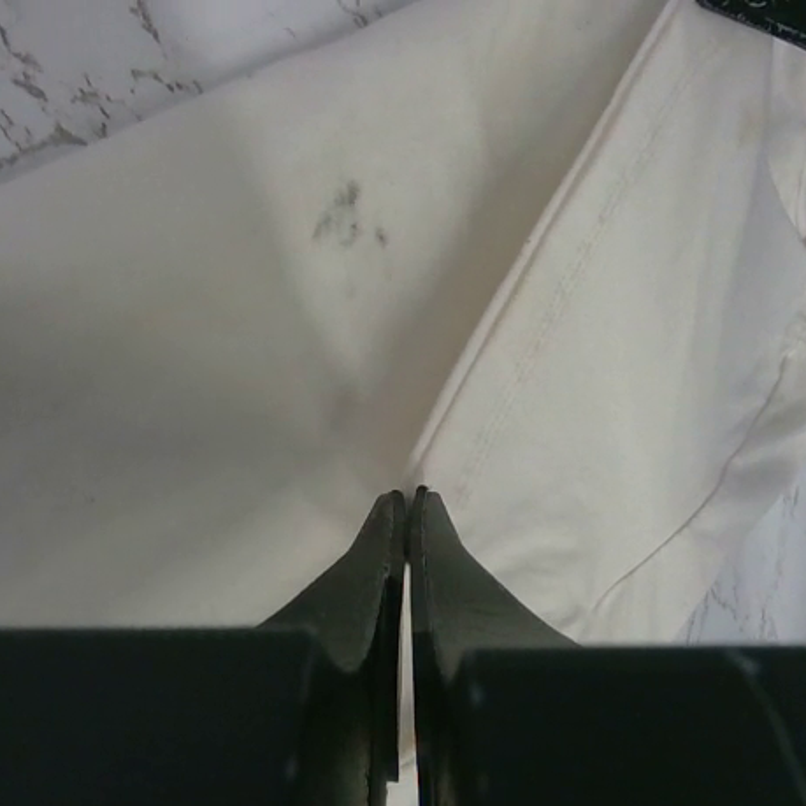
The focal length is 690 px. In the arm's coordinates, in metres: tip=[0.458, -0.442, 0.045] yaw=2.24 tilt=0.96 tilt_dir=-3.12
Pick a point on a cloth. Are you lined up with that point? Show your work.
Cloth: pixel (501, 253)
Where the gripper would land, going straight down: (344, 490)
Offset right in the picture ≈ 0.053 m
Offset up in the picture ≈ 0.059 m
Picture right, in the arm's axes = (cos(yaw), sin(yaw)) = (cos(2.24), sin(2.24)) = (-0.620, 0.784)
Picture up, in the arm's axes = (-sin(yaw), cos(yaw)) = (-0.784, -0.620)
Move = offset right · picture right + offset up · picture up = 0.053 · (-0.620, 0.784) + 0.059 · (-0.784, -0.620) = (-0.079, 0.005) m
Goal = tip + move = (0.458, -0.442) + (-0.079, 0.005) = (0.379, -0.437) m
Distance to move = √((-0.079)² + 0.005²) = 0.079 m
Lined up (within 0.02 m)? 0.079 ≥ 0.02, so no
